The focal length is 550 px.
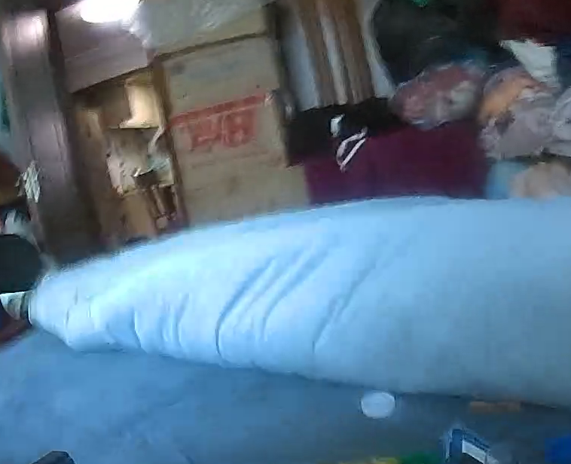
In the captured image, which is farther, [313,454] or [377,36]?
[377,36]

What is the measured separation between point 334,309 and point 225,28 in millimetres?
1516

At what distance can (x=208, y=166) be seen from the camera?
200.9 cm

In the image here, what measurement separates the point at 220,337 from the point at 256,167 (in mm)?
1181

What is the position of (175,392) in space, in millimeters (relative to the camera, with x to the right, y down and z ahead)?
(-161, 232, 788)

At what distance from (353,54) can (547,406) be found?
1911 millimetres

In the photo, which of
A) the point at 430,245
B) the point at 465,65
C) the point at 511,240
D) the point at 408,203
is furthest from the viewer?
the point at 465,65

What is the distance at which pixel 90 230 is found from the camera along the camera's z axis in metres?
2.95

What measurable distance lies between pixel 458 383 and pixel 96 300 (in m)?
0.69

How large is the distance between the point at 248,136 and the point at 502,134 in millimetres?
859

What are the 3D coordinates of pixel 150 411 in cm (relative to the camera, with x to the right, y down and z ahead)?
(-18.8, 24.6, 73.5)

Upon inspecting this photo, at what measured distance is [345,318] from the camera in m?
0.72

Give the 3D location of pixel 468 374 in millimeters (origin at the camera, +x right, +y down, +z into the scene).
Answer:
(208, 155, 596)

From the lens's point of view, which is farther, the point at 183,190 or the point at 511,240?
the point at 183,190

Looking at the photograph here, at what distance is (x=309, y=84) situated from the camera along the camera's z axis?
7.521 feet

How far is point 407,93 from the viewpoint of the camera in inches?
71.38

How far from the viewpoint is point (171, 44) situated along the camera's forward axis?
2.00 meters

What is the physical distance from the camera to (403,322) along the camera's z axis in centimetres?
65.8

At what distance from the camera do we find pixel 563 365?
521 millimetres

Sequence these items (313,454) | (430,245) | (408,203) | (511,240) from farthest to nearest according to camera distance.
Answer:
(408,203) > (430,245) > (511,240) > (313,454)

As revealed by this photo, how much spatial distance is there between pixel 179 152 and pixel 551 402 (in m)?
1.72

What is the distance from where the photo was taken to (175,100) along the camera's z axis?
2.06m
